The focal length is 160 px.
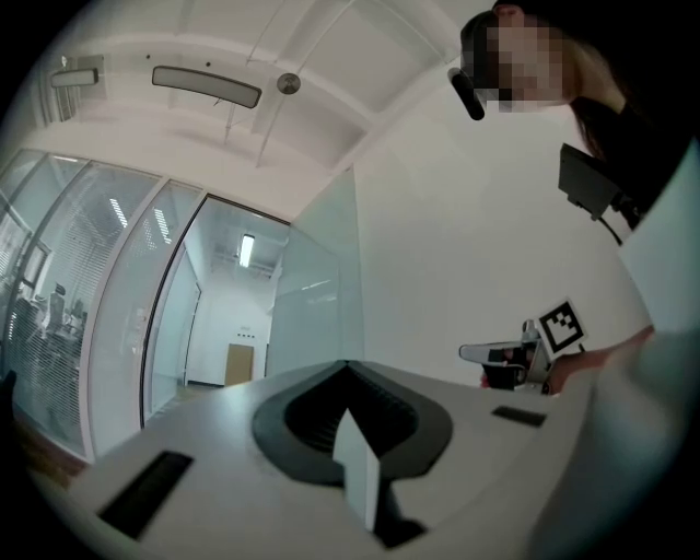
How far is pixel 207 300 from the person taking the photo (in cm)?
356.0

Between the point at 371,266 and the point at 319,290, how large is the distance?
1.001ft

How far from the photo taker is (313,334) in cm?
82.2

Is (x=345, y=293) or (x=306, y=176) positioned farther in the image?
(x=306, y=176)

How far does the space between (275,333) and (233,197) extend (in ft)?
4.317

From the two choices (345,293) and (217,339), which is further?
(217,339)

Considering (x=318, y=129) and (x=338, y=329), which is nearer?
(x=338, y=329)

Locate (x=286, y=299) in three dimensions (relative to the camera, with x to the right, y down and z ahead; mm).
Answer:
(-474, 145, 1183)

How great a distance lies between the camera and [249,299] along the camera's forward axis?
14.429 ft

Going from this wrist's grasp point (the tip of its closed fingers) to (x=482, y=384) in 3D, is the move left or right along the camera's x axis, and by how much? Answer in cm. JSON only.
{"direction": "right", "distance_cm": 22.7}

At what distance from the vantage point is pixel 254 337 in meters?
4.116

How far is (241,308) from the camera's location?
4134mm

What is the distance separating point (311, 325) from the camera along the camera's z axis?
2.812 feet

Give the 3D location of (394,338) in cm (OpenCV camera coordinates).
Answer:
(17.5, 23.1, 61.7)

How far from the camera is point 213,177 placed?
1204 millimetres

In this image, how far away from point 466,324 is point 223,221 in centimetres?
426.7

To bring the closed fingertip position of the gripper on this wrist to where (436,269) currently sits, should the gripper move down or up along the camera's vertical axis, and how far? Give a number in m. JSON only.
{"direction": "up", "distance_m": 0.091}

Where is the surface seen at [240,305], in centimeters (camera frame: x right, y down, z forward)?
(-308.4, 73.1, 413.8)

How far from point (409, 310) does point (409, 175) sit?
72.9 centimetres

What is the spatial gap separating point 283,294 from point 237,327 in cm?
386.2

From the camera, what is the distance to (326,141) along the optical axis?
6.572ft

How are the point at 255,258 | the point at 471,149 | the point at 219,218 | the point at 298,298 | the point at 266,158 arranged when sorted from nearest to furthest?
the point at 471,149 < the point at 298,298 < the point at 266,158 < the point at 219,218 < the point at 255,258

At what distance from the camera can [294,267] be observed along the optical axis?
123.0 cm

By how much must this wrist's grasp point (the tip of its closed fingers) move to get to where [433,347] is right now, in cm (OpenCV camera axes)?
(26.7, 16.8, 37.6)

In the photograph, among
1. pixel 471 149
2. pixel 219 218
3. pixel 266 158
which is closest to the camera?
pixel 471 149

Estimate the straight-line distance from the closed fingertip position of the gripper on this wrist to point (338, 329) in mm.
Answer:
611

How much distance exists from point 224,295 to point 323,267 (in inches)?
176.29
